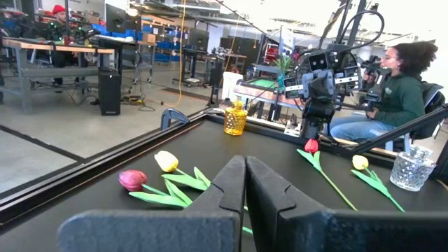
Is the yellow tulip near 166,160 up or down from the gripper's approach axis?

Down

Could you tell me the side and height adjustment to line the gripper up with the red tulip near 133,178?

Left by 159 millimetres and down by 145 millimetres

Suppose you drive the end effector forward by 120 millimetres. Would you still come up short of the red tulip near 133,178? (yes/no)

Yes

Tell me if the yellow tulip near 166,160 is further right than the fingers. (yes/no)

No

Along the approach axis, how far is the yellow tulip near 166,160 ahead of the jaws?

About 294 millimetres

